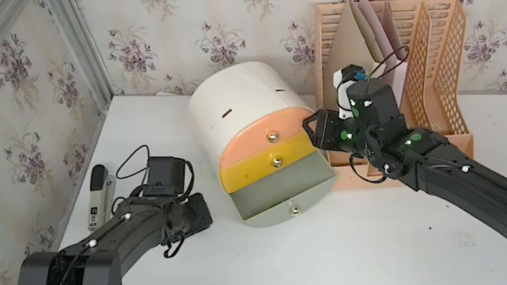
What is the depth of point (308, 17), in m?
1.101
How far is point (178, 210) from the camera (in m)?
0.721
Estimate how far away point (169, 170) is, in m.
0.751
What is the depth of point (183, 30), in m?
1.132
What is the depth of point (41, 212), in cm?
97.5
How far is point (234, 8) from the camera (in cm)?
108.5
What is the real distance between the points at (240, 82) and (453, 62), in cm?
50.6
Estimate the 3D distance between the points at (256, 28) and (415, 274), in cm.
66.8
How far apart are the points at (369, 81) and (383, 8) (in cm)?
44.6
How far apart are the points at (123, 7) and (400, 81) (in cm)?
66.8
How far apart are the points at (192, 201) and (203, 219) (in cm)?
4.0
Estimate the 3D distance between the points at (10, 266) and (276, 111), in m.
0.578
